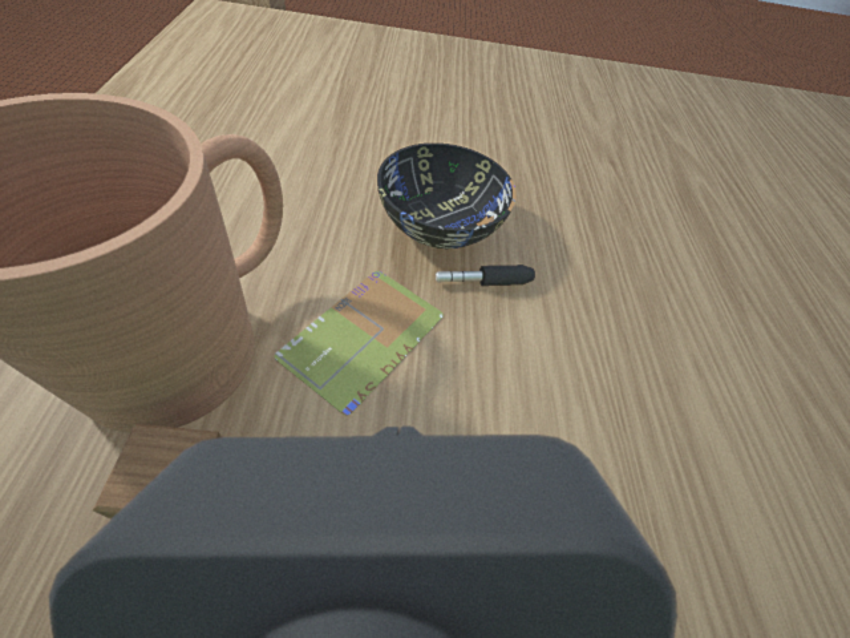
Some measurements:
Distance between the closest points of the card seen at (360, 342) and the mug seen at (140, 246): 1.0 cm
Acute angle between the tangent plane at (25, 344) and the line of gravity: 2 degrees
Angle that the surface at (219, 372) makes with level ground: 87 degrees
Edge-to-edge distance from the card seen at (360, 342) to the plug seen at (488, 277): 1.5 cm
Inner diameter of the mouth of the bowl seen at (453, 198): 8.7 cm
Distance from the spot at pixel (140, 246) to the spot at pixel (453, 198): 22.8 cm
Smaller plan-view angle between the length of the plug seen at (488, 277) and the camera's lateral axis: 8 degrees
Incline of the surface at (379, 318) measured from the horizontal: 0 degrees
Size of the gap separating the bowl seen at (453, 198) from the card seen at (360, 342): 2.9 cm
